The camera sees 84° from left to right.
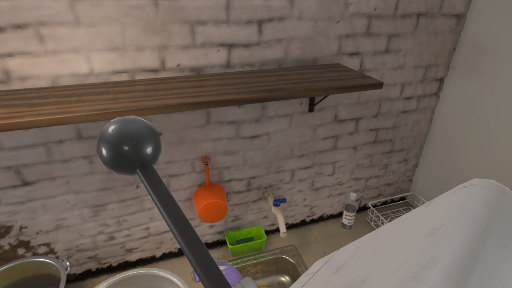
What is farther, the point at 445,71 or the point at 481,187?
the point at 445,71

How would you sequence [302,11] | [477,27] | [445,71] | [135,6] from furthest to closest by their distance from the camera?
1. [445,71]
2. [477,27]
3. [302,11]
4. [135,6]

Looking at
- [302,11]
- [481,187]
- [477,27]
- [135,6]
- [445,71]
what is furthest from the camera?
[445,71]

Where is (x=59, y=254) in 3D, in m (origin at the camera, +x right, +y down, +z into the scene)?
(-0.829, 0.466, 1.210)

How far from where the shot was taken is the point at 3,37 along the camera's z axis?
2.699 feet

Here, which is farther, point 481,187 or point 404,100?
point 404,100

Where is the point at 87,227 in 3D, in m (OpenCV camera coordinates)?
(-0.698, 0.346, 1.188)

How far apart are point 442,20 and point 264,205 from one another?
115.4 centimetres

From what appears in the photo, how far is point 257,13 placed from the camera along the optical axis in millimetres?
1000

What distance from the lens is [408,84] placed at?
1.35 m

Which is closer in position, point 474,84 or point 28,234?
point 28,234

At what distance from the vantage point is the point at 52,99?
80.4 cm

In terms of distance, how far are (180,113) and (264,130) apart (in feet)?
1.17

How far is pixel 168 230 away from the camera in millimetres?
1325

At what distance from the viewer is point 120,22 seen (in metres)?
0.89

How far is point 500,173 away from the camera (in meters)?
1.23

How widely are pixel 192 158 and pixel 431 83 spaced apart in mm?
1185

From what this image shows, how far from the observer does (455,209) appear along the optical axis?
0.375ft

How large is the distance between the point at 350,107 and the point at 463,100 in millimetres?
538

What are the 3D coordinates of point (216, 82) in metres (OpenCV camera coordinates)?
(-0.130, -0.203, 0.945)

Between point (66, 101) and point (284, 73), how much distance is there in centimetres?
68.8

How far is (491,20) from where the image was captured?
1.18 meters

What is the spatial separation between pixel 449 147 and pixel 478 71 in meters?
0.38
